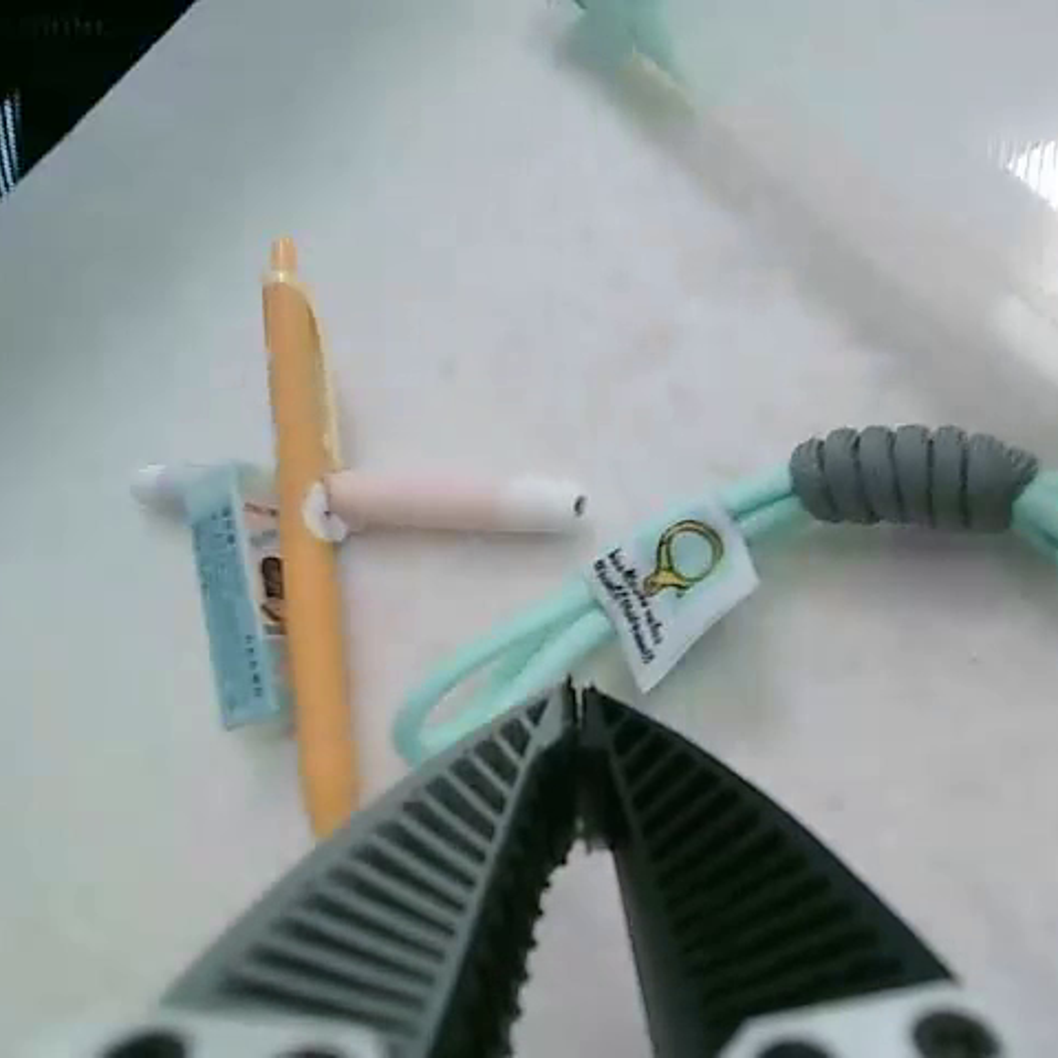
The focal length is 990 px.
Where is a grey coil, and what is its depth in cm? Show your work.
Position in the image: (909, 474)
Opposite edges: (789, 469), (1029, 482)
Size in the image = √((1029 - 789)² + (482 - 469)²) = 240 px
True size ≈ 3.4 cm
Depth = focal length × true size / size in the image = 990 × 3.4 / 240 = 14.0 cm
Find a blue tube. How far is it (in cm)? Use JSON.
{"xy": [225, 596], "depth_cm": 19.8}
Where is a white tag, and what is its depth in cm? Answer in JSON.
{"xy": [673, 585], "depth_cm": 15.1}
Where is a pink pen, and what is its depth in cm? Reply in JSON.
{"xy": [452, 501], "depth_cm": 19.4}
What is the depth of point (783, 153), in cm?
20.5
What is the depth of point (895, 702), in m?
0.155
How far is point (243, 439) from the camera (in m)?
0.249
